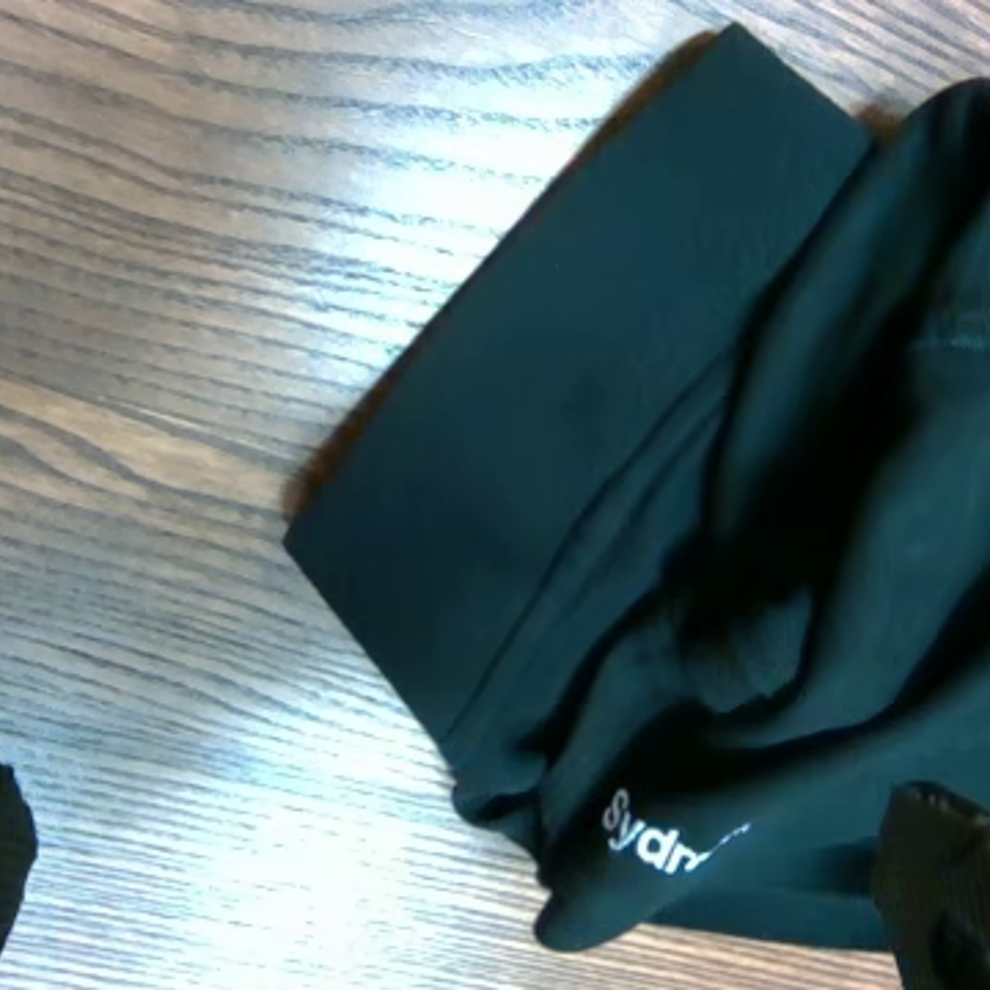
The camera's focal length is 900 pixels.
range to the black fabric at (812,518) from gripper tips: 4.9 inches.
